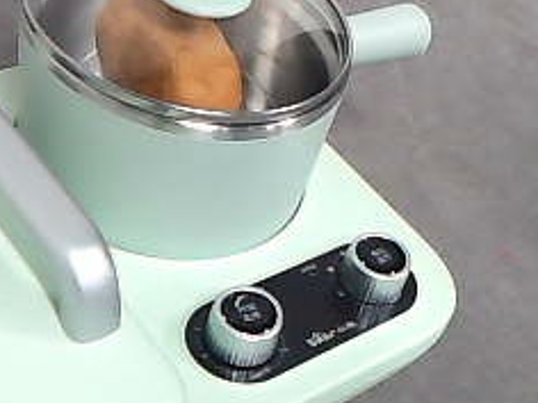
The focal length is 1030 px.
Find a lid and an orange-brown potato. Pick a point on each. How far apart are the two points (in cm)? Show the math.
Lid: pixel (286, 33), depth ≈ 51.9 cm
Orange-brown potato: pixel (169, 55), depth ≈ 47.8 cm
Gap in the image plane ≈ 5.6 cm
Depth gap = 51.9 − 47.8 = 4.1 cm
Straight-line distance = √(gap in the image plane² + depth gap²) = √(5.6² + 4.1²) = 6.9 cm
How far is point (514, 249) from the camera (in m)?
0.66
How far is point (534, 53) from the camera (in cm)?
83.0
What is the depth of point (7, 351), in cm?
40.1
